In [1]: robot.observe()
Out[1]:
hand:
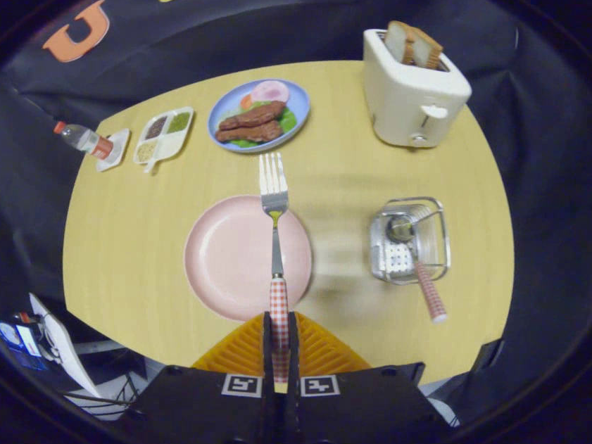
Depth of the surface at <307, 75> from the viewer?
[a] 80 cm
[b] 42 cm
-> [b]
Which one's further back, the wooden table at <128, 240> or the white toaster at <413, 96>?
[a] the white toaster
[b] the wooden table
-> [b]
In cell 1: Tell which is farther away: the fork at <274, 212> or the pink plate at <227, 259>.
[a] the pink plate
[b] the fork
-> [a]
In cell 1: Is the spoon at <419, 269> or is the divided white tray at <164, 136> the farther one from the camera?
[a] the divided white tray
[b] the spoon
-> [a]
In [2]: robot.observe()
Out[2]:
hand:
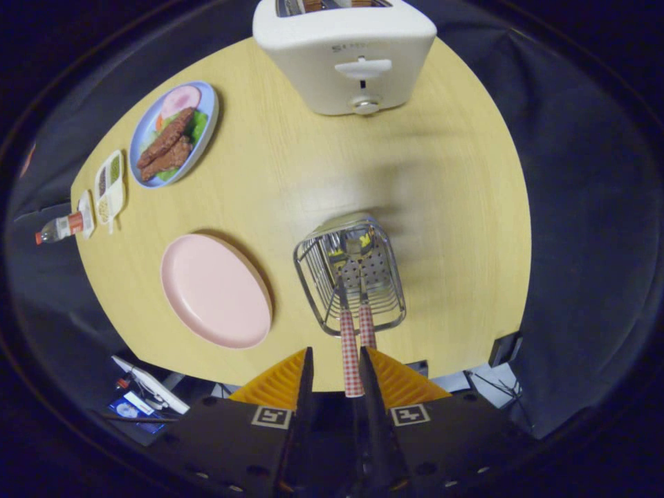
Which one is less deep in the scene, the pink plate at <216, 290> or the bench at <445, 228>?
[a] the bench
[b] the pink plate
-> [a]
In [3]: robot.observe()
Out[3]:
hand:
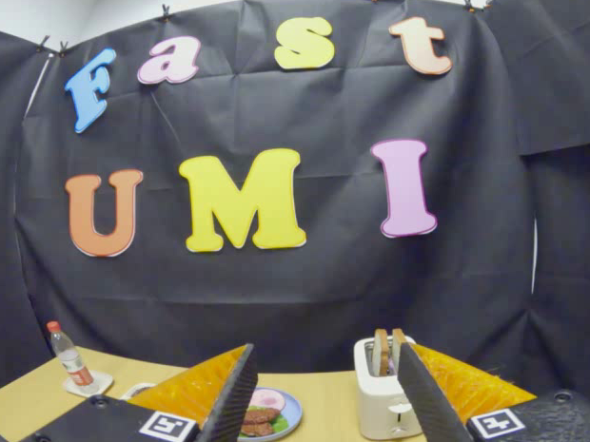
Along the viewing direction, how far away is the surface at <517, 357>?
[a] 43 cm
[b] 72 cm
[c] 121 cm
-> [b]
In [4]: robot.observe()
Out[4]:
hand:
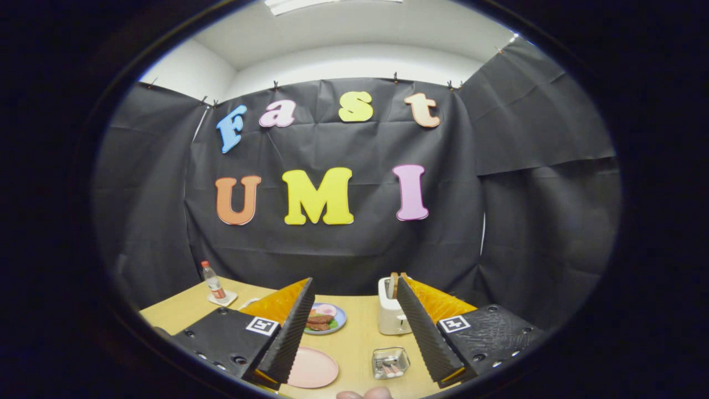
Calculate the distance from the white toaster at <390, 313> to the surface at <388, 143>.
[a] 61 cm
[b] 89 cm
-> [b]
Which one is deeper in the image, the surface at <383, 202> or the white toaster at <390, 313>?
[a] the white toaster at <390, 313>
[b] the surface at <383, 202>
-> [b]
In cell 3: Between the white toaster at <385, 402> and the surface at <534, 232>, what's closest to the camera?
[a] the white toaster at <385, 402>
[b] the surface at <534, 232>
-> [a]
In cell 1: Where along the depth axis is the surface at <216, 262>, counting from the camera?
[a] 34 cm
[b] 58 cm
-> [a]
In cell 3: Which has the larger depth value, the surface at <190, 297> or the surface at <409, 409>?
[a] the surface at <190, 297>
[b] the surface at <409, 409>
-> [a]
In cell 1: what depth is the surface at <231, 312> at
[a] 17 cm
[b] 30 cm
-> [b]
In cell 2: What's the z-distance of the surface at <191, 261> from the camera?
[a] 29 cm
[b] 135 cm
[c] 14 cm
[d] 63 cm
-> [a]
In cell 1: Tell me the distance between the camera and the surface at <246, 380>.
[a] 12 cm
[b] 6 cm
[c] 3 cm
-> [b]
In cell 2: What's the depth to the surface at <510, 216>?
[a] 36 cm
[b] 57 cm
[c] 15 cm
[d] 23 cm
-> [d]
